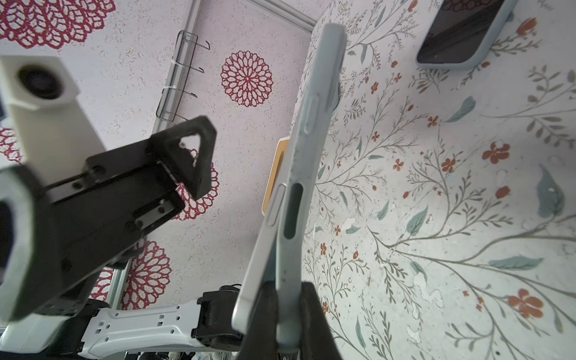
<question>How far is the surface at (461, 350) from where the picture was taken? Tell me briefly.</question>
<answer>Close to 16.6 cm.</answer>
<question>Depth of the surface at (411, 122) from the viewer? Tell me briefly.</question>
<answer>25.2 cm or so.</answer>
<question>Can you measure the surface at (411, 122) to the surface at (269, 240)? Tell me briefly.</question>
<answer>I get 23.5 cm.</answer>
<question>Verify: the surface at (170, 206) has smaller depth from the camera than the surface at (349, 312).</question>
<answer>yes</answer>
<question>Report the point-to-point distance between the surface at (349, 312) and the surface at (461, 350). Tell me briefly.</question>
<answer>Just about 13.3 cm.</answer>
